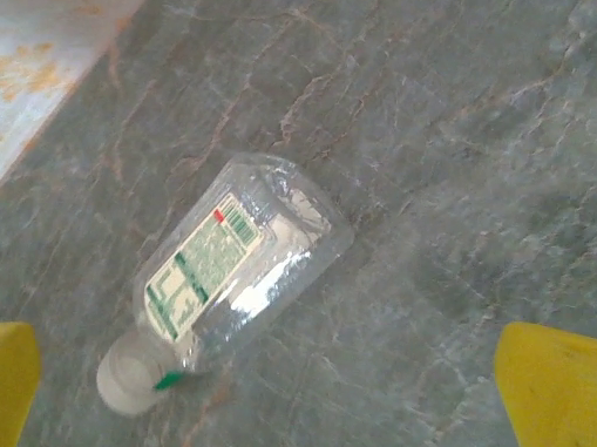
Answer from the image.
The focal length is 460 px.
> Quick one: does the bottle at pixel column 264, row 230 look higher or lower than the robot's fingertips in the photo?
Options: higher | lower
higher
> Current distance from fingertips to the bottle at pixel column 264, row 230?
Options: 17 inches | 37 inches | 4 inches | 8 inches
4 inches
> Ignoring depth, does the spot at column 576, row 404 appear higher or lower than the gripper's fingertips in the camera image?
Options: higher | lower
lower
